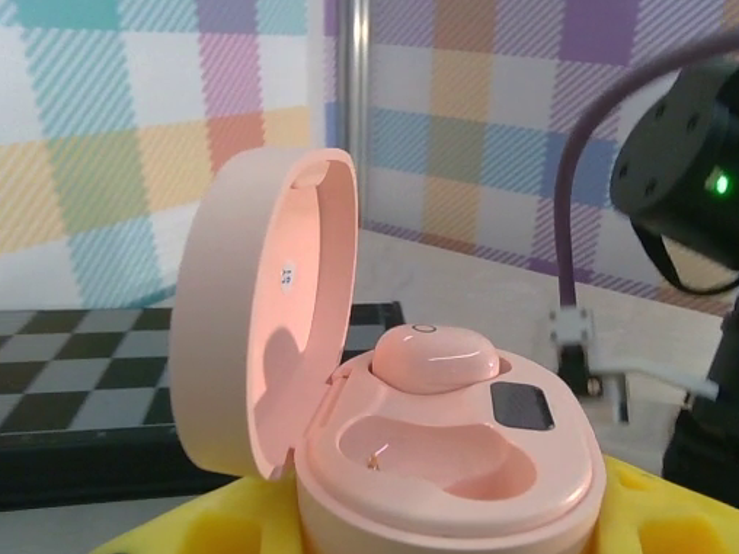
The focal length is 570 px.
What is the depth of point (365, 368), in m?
0.093
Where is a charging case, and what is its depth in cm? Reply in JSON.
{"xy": [450, 505], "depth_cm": 5.8}
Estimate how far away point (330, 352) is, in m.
0.102
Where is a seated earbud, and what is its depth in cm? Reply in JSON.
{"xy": [421, 359], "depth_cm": 8.7}
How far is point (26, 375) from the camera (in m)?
0.382
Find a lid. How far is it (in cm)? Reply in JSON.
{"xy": [291, 335], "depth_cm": 9.4}
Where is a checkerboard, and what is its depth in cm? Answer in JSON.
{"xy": [79, 377], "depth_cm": 38.4}
